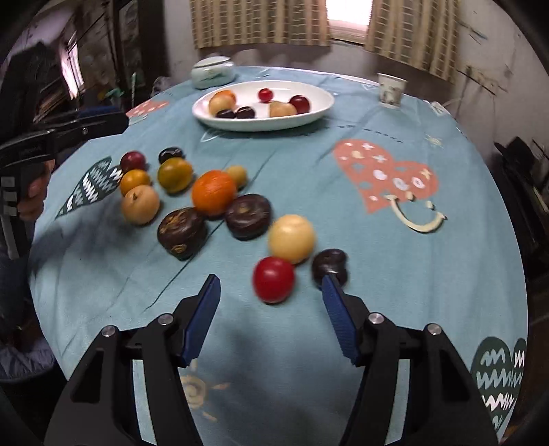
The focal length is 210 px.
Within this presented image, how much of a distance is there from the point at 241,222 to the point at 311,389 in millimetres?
139

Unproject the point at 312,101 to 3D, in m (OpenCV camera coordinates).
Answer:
(0.078, -0.237, 0.355)

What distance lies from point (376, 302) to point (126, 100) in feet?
7.128

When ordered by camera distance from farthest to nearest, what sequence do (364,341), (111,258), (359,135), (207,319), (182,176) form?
(359,135) → (182,176) → (111,258) → (207,319) → (364,341)

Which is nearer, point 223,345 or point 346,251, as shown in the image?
point 223,345

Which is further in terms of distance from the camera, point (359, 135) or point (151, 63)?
point (151, 63)

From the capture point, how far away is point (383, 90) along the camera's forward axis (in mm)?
367

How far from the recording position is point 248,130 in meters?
0.280

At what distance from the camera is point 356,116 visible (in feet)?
1.122

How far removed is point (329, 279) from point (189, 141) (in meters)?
0.288

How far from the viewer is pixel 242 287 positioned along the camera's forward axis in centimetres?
15.5

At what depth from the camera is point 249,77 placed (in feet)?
1.731

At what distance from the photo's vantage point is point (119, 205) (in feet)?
0.697

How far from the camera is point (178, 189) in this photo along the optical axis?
216 mm

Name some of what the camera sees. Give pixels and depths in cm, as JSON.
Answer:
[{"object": "small red fruit", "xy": [273, 280], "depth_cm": 13.3}]

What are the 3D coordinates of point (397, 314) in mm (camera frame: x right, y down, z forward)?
(97, 70, 132)

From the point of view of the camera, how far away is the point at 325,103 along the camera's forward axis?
32.0cm

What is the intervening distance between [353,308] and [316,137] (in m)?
0.264
